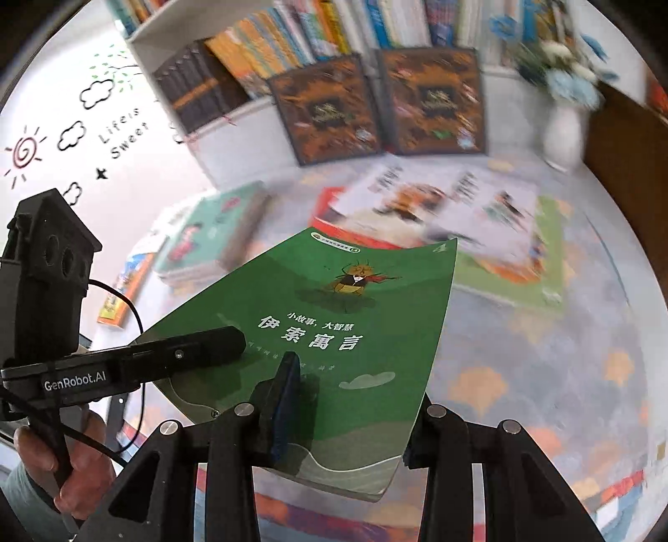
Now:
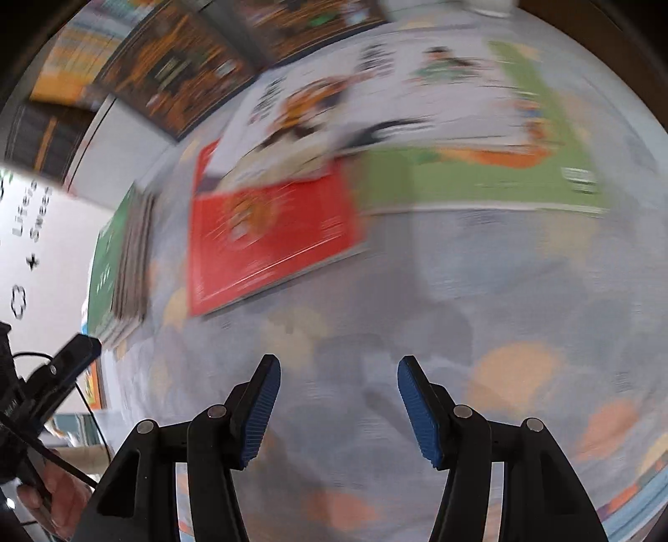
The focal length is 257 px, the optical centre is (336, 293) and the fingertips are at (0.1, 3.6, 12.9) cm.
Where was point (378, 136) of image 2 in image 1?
[450, 239]
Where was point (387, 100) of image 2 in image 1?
[462, 220]
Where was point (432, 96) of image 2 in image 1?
[487, 228]
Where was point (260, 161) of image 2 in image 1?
[375, 221]
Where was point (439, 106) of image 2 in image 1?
[488, 236]
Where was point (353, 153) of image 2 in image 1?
[434, 244]
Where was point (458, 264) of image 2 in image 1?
[464, 318]
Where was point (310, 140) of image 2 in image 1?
[411, 224]
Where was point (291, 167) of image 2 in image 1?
[395, 236]
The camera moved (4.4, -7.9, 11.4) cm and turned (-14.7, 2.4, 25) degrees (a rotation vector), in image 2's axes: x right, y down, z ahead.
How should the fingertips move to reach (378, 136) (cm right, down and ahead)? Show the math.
Match in image 1: (450, 239)
Lens distortion: too large to triangulate
Depth by eye ≈ 16.5 cm
Right of the camera ≈ 3.1 cm
Down from the camera ≈ -11.8 cm
From the fingertips = (right, down, depth) - fingertips = (3.1, -11.8, 16.5) - (0.1, 3.6, 12.9) = (3.0, -15.4, 3.6) cm
Is that point where the fingertips would close? no
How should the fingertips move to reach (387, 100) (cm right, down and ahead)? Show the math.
Match in image 1: (462, 220)
Lens distortion: too large to triangulate
Depth by eye ≈ 16.5 cm
Right of the camera ≈ 4.1 cm
Down from the camera ≈ -16.0 cm
From the fingertips = (right, down, depth) - fingertips = (4.1, -16.0, 16.5) - (0.1, 3.6, 12.9) = (4.0, -19.6, 3.6) cm
Is that point where the fingertips would close? no
